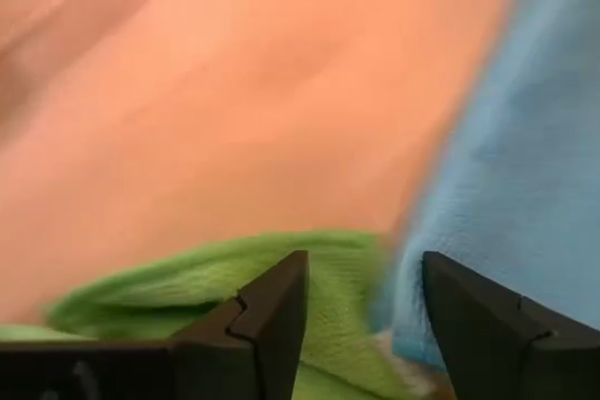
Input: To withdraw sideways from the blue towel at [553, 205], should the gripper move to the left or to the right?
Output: left
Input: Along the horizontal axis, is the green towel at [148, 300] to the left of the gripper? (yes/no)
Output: yes
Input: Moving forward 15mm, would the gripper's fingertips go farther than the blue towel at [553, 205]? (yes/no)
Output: no
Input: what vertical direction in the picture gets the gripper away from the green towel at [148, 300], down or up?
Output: up
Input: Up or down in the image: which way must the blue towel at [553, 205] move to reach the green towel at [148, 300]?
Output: down
